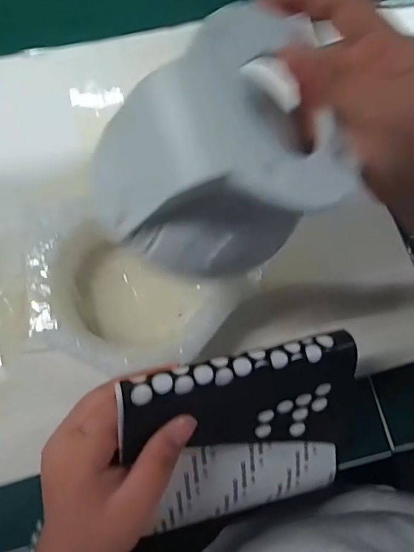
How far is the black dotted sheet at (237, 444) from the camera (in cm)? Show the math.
Endpoints: (119, 462), (348, 408)
Actual size ≈ 14.4 cm
Size in pixels = √((348 − 119)² + (462 − 408)²) = 235 px
Focal length ≈ 440 px
Depth = focal length × actual size / size in pixels = 440 × 14.4 / 235 = 27.0 cm
